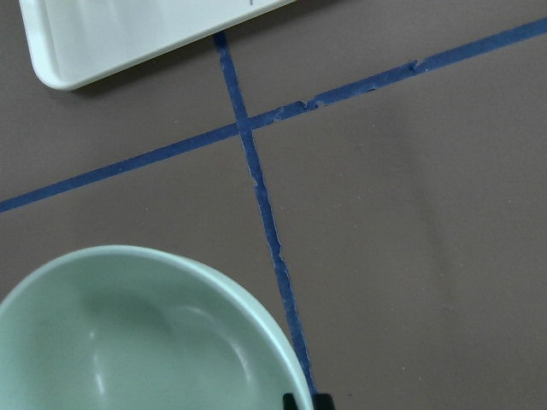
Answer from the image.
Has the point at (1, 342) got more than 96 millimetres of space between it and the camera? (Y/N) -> Y
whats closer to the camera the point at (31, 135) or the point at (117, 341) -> the point at (117, 341)
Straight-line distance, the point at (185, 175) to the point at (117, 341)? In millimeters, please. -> 157 millimetres
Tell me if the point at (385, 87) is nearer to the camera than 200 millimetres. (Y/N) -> N
